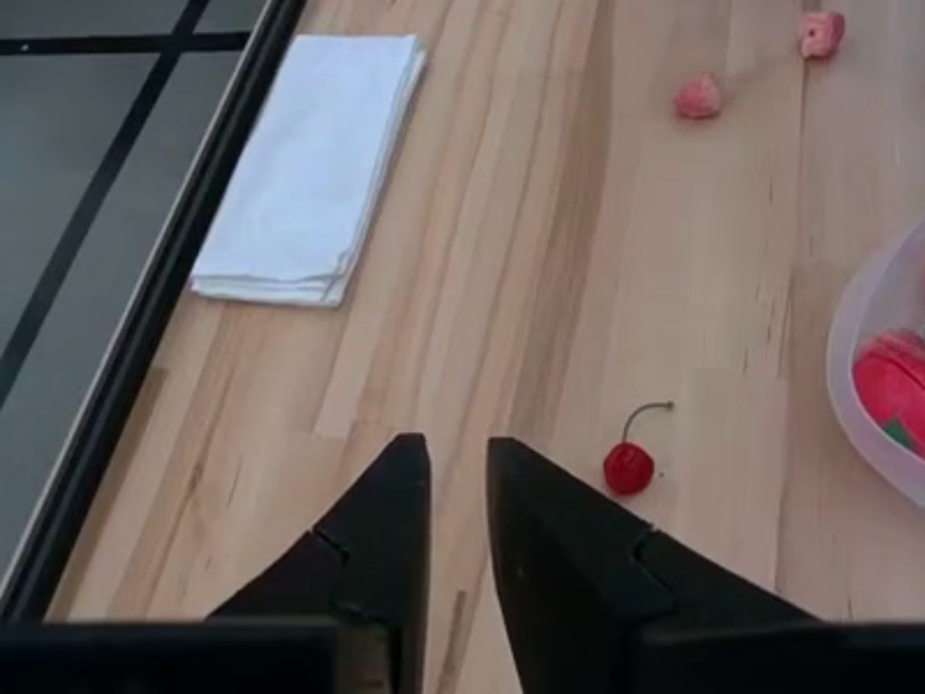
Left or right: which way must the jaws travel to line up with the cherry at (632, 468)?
Right for the cherry at (632, 468).
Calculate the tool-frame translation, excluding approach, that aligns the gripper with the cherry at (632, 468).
It's 11.4 centimeters to the right and 13.4 centimeters down.
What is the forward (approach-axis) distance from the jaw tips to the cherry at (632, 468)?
24.4 centimeters more.
